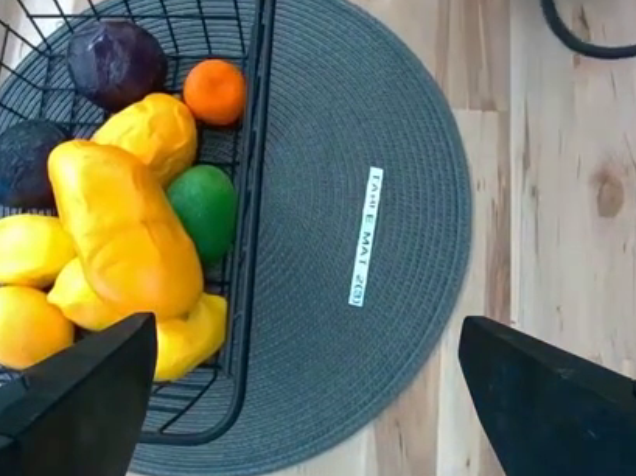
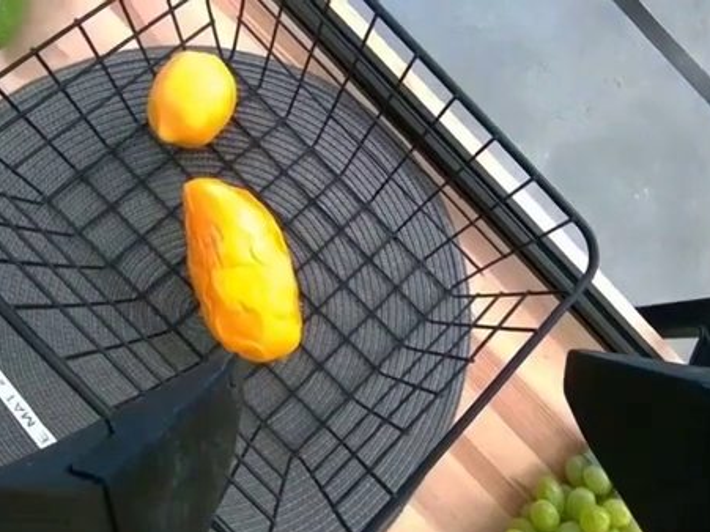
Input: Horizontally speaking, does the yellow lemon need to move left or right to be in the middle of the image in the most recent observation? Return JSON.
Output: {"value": "right"}
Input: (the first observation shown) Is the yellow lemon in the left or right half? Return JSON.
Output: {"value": "left"}
